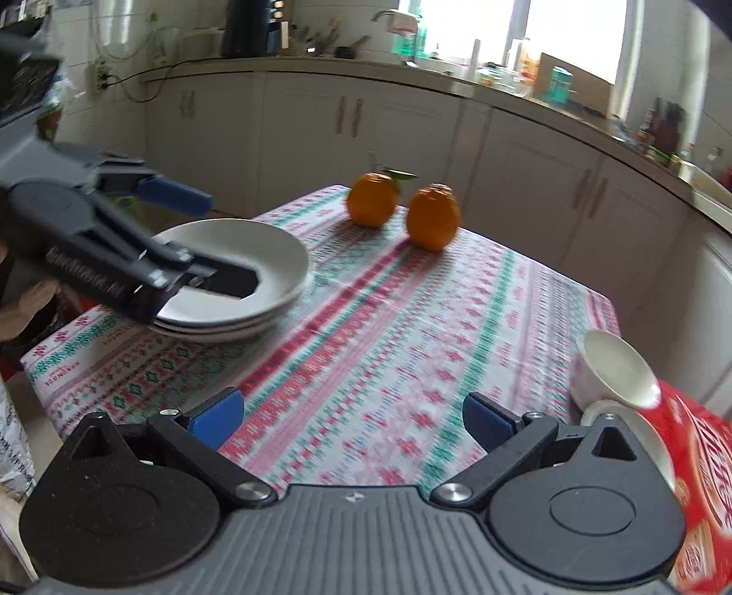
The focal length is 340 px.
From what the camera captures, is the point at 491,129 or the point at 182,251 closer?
the point at 182,251

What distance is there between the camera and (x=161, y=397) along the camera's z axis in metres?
0.225

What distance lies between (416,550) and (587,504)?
3.5cm

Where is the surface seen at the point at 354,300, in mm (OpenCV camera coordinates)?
(0, -15, 356)

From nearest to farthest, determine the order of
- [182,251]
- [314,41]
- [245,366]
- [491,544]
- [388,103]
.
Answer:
[491,544], [182,251], [245,366], [388,103], [314,41]

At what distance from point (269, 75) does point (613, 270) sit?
1.432 meters

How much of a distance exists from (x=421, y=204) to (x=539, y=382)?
0.273 meters

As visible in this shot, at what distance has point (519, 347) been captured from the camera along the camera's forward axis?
1.109ft

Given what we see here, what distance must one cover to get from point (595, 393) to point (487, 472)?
0.853 feet

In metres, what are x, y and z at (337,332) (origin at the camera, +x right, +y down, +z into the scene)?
(-0.016, 0.017, 0.315)

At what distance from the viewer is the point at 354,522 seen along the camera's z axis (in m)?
0.046

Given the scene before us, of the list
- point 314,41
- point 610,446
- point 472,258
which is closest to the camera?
point 610,446

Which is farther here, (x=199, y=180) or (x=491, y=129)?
(x=199, y=180)

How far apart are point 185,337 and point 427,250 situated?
1.141ft

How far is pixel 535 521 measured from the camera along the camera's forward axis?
4.4 centimetres

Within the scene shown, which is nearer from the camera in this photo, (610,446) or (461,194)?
(610,446)

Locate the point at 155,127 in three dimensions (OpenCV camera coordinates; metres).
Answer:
(-1.058, -0.992, 1.392)

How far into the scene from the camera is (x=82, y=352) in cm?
23.6

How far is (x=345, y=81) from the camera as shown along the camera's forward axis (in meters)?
0.964

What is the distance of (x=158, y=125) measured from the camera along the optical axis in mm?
1374

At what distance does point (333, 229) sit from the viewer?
48.1 cm

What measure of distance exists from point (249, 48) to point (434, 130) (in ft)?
2.768

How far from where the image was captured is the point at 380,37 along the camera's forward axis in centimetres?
119.7
